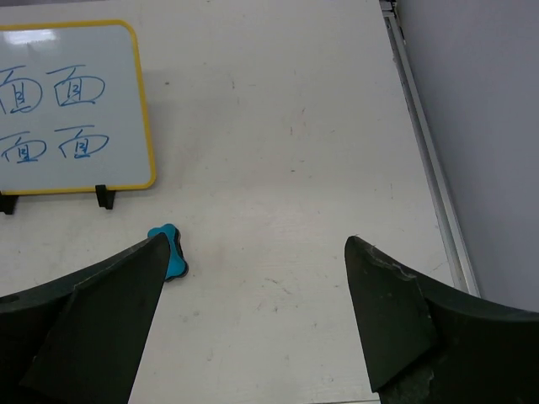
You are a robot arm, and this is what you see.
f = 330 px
Quick one: fingertip distance to the eraser at 176,267?
a: 12 inches
b: 6 inches
a: 12 inches

How far would the fingers have to move in a straight line to touch the whiteboard at 67,110?
a: 8 inches
b: 16 inches
c: 4 inches
d: 2 inches
b: 16 inches

